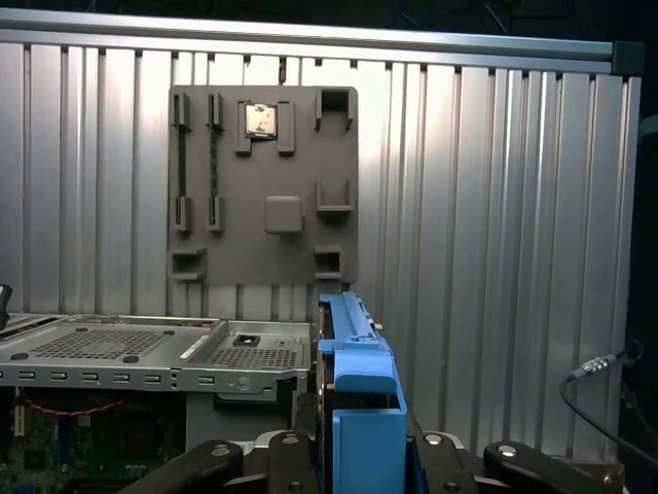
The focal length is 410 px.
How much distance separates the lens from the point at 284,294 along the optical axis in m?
0.461

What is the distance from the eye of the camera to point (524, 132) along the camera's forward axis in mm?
467

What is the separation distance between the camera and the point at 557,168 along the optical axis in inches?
18.43

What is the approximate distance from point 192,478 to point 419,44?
48.4cm

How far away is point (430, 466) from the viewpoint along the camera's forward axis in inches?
3.81

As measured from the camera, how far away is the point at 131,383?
0.287 meters

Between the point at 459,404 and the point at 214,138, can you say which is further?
the point at 459,404

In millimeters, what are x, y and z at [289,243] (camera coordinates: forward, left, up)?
(452, 44, 10)

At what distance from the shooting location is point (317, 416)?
0.427 feet

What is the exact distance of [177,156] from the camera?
1.424 feet

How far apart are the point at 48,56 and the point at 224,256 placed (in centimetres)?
29.1

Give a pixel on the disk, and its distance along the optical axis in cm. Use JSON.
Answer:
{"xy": [355, 371], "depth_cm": 11.4}

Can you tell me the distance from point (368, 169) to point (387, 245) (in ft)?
0.291

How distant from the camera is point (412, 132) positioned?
0.461 m

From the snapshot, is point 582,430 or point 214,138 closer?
point 214,138

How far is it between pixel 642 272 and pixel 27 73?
1573mm

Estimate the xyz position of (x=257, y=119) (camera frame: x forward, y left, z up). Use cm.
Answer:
(43.6, 7.7, 14.2)

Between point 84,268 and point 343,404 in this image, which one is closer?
point 343,404
